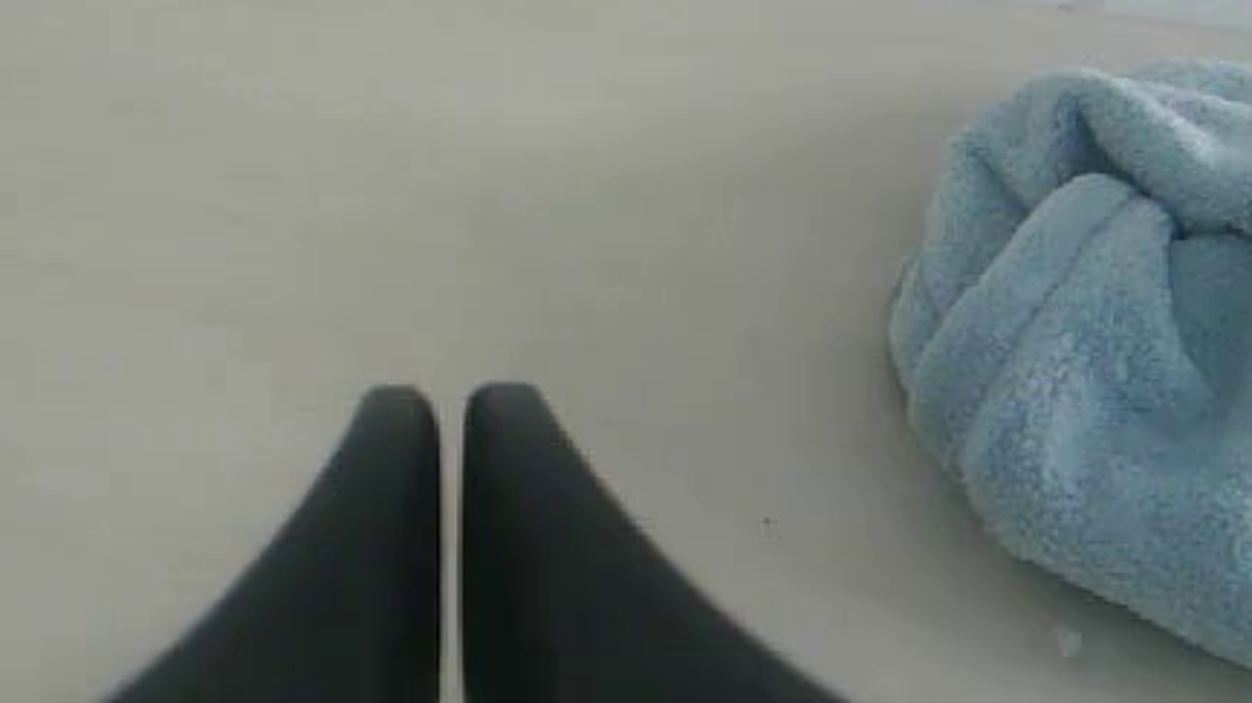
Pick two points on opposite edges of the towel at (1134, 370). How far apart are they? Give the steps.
Real span ≈ 13.9 cm
Edges: (1134, 73), (1134, 611)
Apparent span = 611 - 73 = 538 px
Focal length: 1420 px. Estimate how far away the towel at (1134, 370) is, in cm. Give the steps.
Depth = focal length · real span / apparent span = 1420 · 13.9 / 538 = 36.7 cm
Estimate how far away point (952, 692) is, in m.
0.341
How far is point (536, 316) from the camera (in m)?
0.437
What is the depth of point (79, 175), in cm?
46.7
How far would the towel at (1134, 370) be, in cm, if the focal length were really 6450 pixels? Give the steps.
Depth = focal length · real span / apparent span = 6450 · 13.9 / 538 = 166.6 cm
